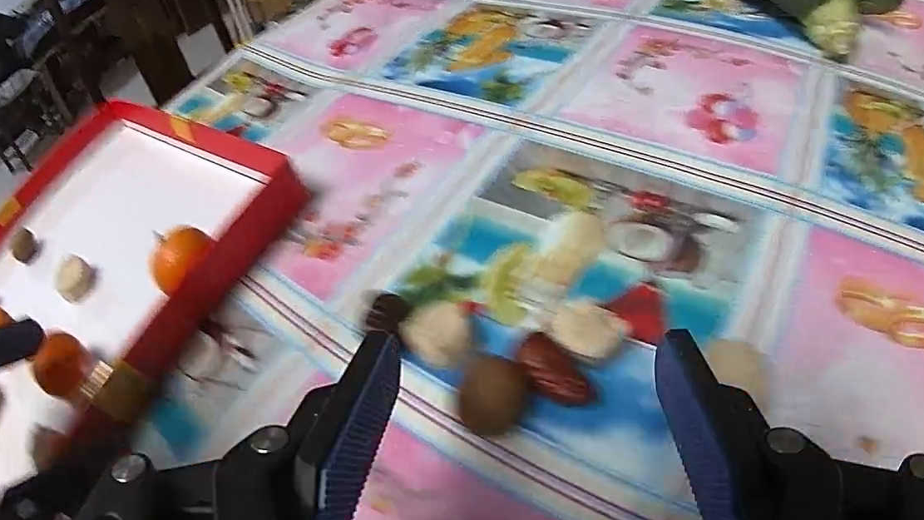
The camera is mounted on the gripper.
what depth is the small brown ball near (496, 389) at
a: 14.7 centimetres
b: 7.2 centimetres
a: 14.7 centimetres
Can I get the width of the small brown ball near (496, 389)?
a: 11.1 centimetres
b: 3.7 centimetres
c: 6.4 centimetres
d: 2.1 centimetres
d: 2.1 centimetres
